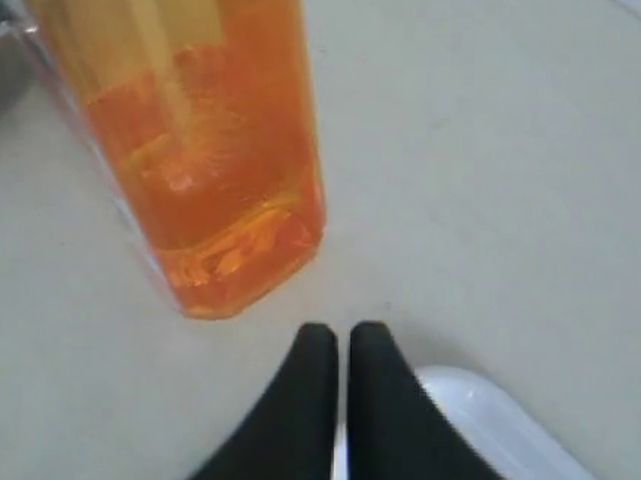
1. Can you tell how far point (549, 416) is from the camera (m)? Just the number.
0.284
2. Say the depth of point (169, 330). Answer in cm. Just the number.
31.8
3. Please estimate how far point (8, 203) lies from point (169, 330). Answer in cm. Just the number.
11.1
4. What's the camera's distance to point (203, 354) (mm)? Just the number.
310
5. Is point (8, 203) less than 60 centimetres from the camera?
Yep.
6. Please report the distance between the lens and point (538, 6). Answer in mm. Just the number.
405
